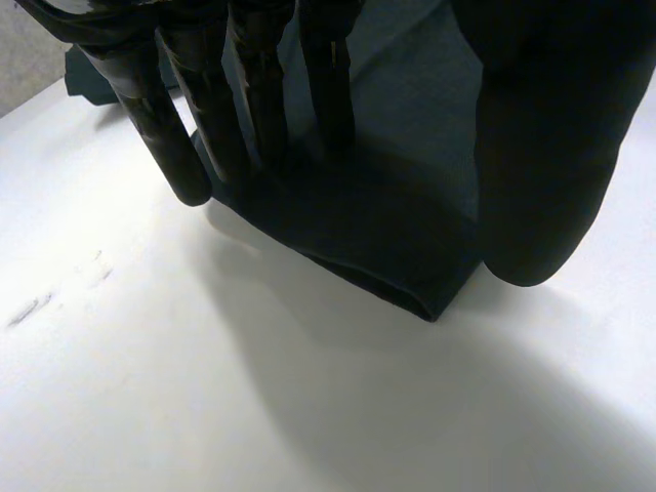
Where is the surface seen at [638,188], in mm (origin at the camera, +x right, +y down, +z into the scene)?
(162, -32, 208)

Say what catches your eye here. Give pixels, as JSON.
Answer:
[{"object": "hem", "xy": [390, 247]}]

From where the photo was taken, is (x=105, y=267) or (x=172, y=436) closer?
(x=172, y=436)

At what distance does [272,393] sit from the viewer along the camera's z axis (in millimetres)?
191

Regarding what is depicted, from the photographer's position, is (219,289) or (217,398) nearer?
(217,398)

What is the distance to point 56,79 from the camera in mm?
630

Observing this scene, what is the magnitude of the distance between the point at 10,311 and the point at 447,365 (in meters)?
0.28

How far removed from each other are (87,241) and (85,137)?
0.16m

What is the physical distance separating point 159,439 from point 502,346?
16.6cm

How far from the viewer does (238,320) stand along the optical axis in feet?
0.71

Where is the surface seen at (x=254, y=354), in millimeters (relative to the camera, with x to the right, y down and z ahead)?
(-38, 53, 204)

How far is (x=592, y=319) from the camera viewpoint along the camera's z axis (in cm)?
17.5

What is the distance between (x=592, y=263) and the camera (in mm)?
189

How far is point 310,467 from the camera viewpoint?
0.17 meters

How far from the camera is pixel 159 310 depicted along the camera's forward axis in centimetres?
23.5

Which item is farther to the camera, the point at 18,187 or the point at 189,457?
the point at 18,187

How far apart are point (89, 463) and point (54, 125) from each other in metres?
0.40

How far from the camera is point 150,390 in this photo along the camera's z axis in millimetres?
207
